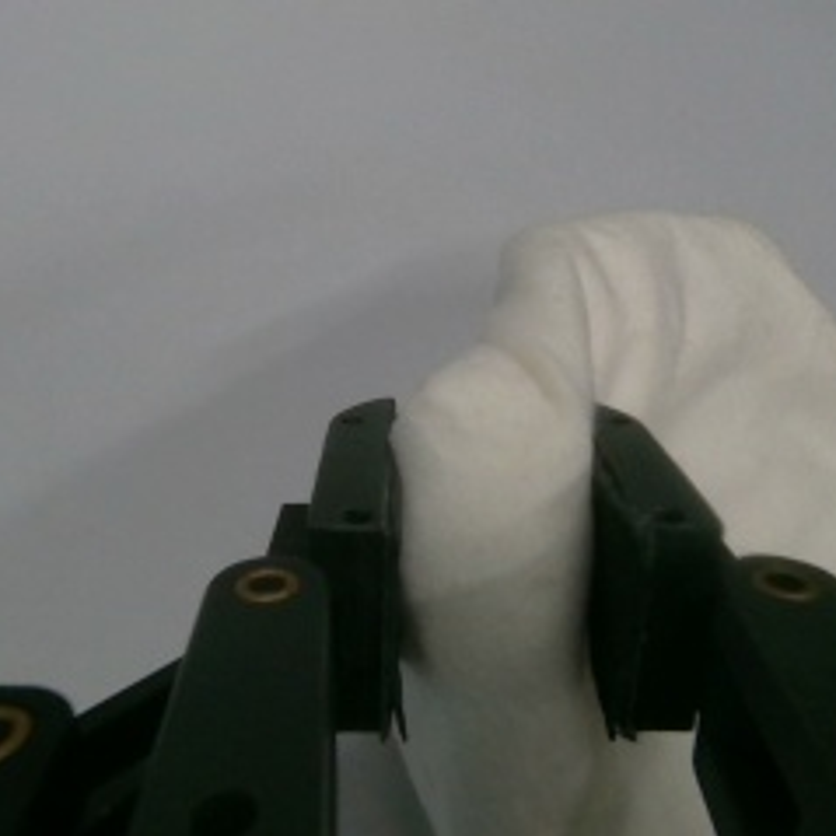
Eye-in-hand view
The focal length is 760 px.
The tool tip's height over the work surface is 4.2 cm.
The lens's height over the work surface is 13.6 cm.
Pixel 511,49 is 0.0 cm above the work surface.
